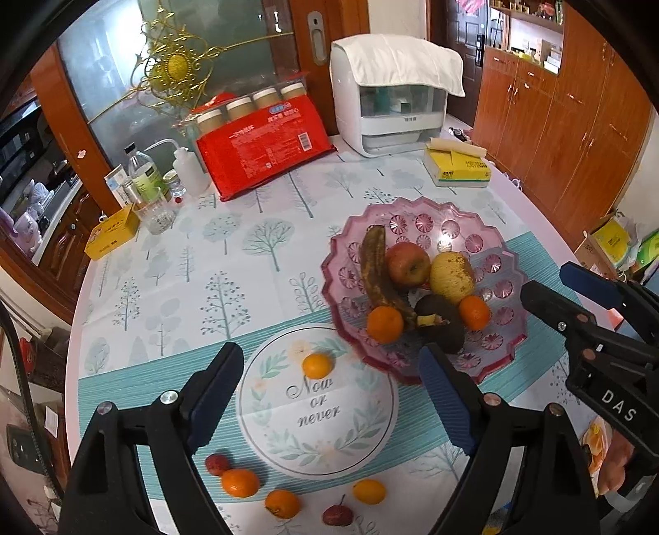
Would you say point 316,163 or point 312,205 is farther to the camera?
point 316,163

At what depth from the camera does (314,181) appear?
52.0 cm

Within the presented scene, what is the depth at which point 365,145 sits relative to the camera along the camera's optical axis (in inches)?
20.67

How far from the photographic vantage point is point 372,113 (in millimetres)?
446

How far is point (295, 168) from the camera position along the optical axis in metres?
0.556

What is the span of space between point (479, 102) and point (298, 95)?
6.623ft

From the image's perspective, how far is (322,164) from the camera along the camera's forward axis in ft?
1.817

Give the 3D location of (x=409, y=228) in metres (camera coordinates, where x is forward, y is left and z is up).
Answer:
(0.370, -0.125, 0.078)

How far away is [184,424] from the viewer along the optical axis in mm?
64

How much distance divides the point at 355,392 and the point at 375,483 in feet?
0.386

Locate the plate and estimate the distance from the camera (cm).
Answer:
(500, 243), 30.6 cm

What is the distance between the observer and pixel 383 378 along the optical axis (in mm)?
291

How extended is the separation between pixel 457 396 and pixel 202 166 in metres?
0.671

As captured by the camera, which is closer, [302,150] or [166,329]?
[166,329]

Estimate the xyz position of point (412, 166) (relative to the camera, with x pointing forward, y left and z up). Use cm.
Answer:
(52.4, -19.5, 26.0)

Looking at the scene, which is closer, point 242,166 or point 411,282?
point 411,282

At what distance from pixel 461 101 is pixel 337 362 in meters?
3.236

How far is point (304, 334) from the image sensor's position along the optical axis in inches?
13.17
